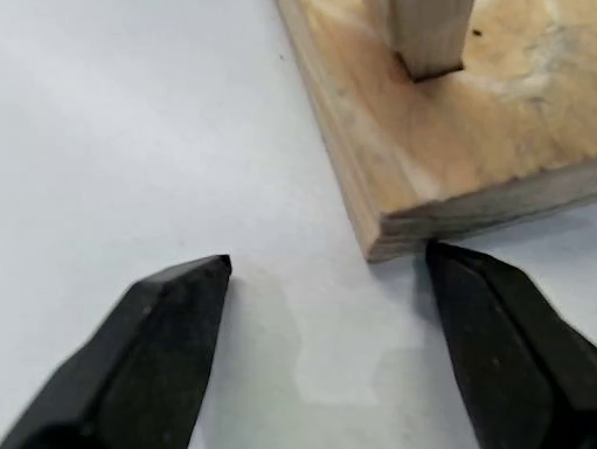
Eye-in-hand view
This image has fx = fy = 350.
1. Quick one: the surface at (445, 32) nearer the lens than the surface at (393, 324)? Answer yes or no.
Yes
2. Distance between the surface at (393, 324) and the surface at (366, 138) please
49mm
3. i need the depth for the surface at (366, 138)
76mm
